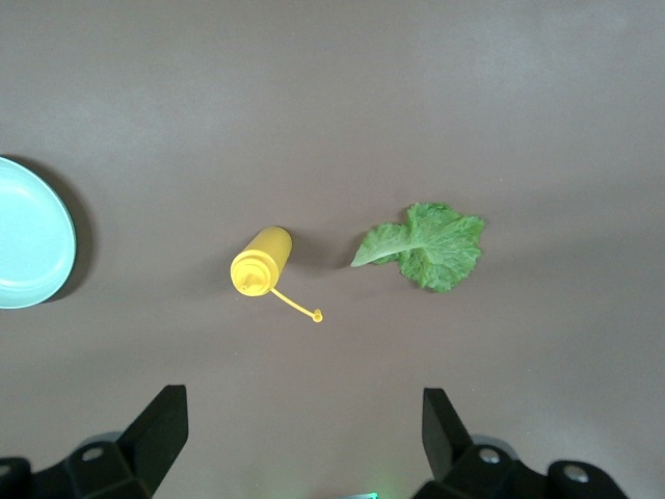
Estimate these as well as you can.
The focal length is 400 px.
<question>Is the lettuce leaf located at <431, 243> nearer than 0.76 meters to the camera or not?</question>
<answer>yes</answer>
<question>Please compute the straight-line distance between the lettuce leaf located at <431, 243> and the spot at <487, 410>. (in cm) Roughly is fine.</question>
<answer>28</answer>
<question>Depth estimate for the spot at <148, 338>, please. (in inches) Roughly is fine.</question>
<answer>22</answer>
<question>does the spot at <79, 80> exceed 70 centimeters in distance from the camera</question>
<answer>no</answer>
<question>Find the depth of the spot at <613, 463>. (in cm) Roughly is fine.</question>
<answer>63</answer>
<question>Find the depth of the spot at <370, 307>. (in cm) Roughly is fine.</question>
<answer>55</answer>
